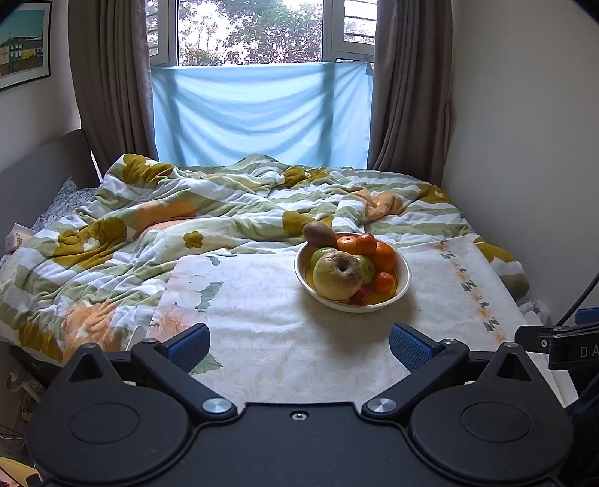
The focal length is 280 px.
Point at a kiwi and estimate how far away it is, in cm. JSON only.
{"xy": [319, 235], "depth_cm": 47.5}
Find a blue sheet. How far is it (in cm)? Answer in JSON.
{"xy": [306, 114], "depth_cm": 146.4}
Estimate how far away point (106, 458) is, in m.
0.04
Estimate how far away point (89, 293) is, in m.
0.68
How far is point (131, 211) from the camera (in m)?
0.90
